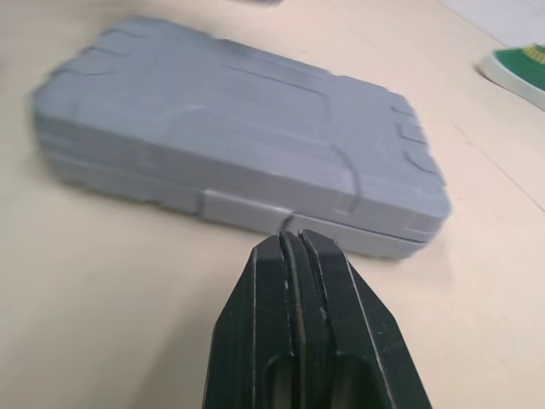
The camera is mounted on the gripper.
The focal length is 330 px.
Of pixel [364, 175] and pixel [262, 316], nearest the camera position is pixel [262, 316].
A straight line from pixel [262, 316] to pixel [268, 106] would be 0.127 m long.
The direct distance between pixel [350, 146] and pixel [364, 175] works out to 0.021 m.
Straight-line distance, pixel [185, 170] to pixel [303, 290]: 0.089 m.
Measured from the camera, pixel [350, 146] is 0.163 m away.
